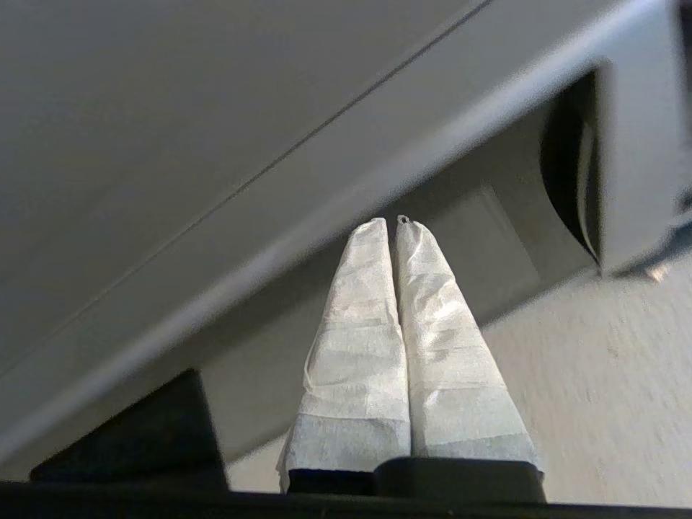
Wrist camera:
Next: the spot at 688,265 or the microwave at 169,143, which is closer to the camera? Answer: The microwave at 169,143
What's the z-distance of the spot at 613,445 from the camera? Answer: About 0.326 meters
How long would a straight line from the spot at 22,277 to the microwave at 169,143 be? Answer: About 0.100 meters
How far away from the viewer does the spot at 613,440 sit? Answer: About 0.327 meters
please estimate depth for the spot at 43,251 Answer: About 0.203 meters
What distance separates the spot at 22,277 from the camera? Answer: About 0.207 meters
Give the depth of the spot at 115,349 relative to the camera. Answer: About 0.161 meters
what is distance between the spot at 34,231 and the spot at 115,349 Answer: About 0.093 meters
